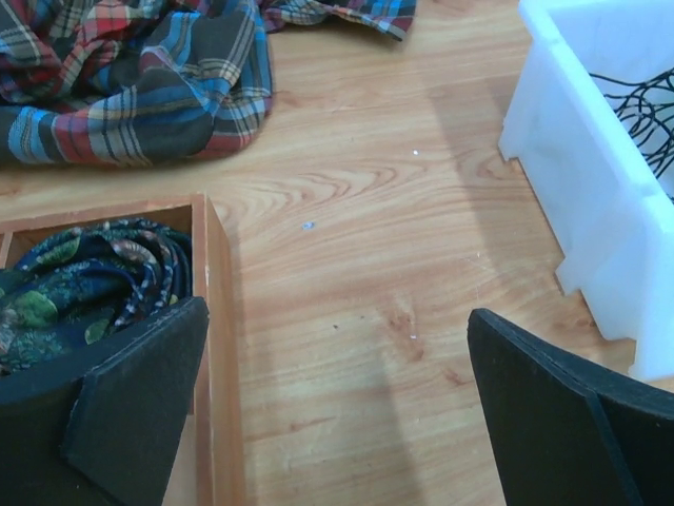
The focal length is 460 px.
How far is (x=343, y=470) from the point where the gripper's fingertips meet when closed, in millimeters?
83

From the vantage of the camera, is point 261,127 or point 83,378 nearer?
point 83,378

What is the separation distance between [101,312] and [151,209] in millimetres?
57

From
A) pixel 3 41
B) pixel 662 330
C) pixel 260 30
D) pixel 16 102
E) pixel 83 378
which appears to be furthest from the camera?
pixel 260 30

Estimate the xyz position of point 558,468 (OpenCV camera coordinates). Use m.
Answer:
(0.043, 0.042, 0.088)

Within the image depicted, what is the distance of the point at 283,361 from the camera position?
8.54 inches

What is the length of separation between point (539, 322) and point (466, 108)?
0.498ft

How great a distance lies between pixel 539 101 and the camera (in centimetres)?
23.0

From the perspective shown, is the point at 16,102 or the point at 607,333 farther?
the point at 16,102

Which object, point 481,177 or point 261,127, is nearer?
point 481,177

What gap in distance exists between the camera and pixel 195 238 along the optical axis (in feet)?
0.641

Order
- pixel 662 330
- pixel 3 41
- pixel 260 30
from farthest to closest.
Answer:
pixel 260 30
pixel 3 41
pixel 662 330

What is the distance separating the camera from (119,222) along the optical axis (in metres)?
0.206

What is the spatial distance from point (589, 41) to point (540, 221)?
9.8 centimetres

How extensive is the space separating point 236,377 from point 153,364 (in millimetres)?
103

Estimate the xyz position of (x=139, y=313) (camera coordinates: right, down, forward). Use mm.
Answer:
(-73, 23, 169)

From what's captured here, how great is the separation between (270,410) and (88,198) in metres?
0.172

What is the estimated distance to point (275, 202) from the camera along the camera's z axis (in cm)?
26.6

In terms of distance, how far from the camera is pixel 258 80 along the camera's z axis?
29.2 cm

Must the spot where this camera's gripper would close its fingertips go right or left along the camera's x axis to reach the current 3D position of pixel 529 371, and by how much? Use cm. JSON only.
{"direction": "right", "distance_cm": 4.3}

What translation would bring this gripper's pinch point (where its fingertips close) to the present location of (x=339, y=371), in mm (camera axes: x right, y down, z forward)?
(1, 36, 64)

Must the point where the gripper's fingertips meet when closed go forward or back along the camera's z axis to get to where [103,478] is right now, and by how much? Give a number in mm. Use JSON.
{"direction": "back", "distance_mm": 62}

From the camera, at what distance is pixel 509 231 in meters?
0.249

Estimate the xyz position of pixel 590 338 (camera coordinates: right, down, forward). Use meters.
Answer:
(0.122, 0.041, 0.216)

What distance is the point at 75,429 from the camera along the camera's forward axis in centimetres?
7.7

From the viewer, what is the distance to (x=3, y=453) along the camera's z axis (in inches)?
2.39

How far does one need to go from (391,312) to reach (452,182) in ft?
0.299
